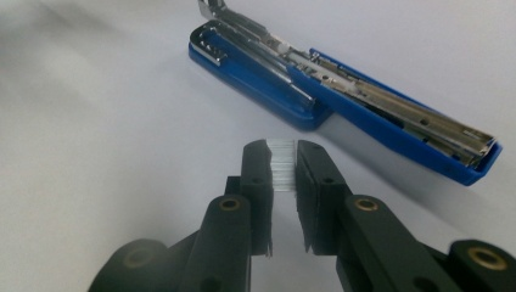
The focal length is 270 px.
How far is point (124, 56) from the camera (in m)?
0.233
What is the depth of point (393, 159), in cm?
16.0
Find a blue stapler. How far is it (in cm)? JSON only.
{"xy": [303, 84], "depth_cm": 16.5}
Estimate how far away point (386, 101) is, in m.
0.139
